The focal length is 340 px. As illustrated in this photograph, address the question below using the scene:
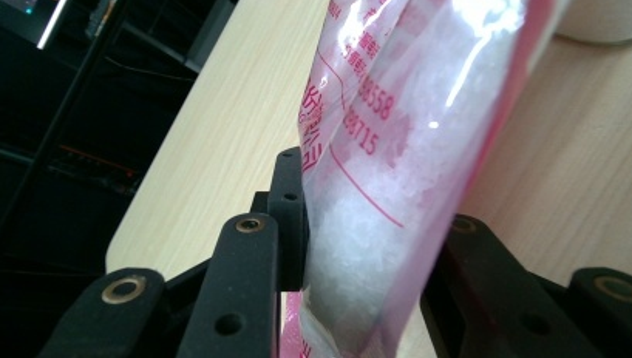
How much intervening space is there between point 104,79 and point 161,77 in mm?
220

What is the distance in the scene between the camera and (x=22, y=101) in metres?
1.41

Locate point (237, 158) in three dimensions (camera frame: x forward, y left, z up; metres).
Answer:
(0.327, 0.077, 0.020)

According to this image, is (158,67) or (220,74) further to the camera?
(158,67)

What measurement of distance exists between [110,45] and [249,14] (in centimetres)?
85.8

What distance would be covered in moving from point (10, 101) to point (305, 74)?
1705 millimetres

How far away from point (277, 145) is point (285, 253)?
0.21 m

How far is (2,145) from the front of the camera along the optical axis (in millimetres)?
1441

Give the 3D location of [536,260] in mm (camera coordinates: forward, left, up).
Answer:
(126, -84, -31)

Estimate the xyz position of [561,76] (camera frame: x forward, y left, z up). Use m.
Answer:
(0.143, -0.105, 0.044)

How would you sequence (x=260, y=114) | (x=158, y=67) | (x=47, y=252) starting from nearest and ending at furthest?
(x=260, y=114) < (x=47, y=252) < (x=158, y=67)

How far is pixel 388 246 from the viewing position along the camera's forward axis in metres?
0.06

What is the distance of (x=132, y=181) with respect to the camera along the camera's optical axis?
1.55 meters

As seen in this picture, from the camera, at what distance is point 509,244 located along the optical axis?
135 millimetres

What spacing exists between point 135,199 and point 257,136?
0.31m

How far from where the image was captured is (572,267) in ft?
0.39

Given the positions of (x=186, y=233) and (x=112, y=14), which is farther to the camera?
(x=112, y=14)

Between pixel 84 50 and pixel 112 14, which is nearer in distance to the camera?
pixel 112 14

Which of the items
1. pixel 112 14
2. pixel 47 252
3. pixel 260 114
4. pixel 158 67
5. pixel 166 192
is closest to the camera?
pixel 260 114

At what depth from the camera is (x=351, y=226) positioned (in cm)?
6.9

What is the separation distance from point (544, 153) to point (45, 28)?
1.79m

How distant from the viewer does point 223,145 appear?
0.36 metres

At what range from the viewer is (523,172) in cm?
14.1
